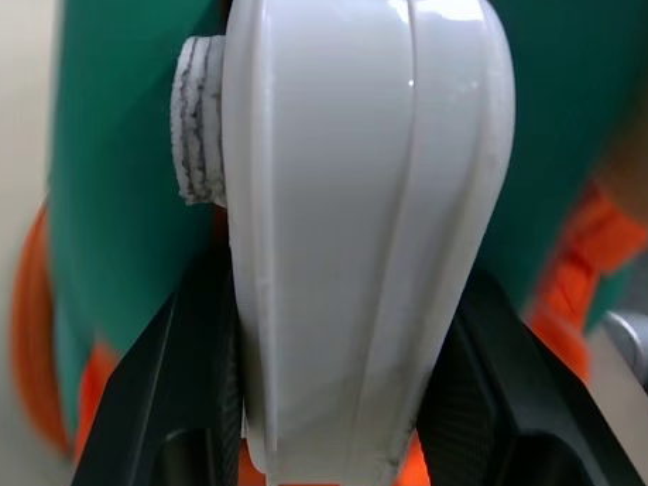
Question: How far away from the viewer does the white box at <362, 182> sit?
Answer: 5.8 centimetres

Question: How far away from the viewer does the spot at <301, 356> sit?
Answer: 6.9 centimetres

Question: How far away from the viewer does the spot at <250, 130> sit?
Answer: 5.7 centimetres

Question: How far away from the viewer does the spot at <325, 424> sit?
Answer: 7.9 centimetres

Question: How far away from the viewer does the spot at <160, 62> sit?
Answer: 7.3 centimetres

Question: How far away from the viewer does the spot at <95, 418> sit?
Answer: 5.9 centimetres

